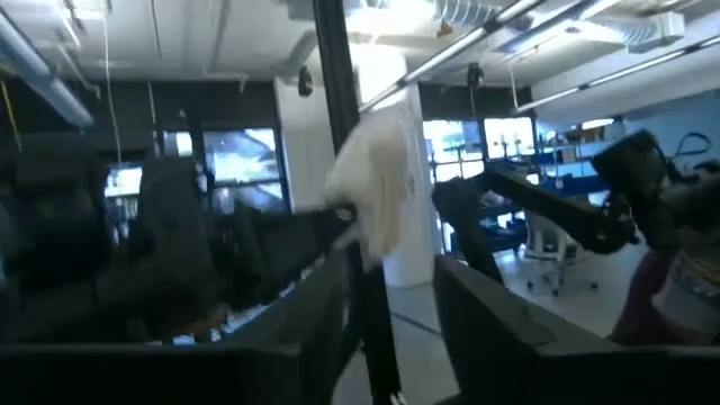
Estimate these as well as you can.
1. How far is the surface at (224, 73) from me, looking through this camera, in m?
4.223 meters
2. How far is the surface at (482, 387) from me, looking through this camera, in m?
0.074 meters
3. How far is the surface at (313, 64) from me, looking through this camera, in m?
4.179 meters
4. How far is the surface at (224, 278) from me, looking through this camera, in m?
0.203 meters
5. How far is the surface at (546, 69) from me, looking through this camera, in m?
5.033 meters
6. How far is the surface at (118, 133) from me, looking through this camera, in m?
3.901 meters
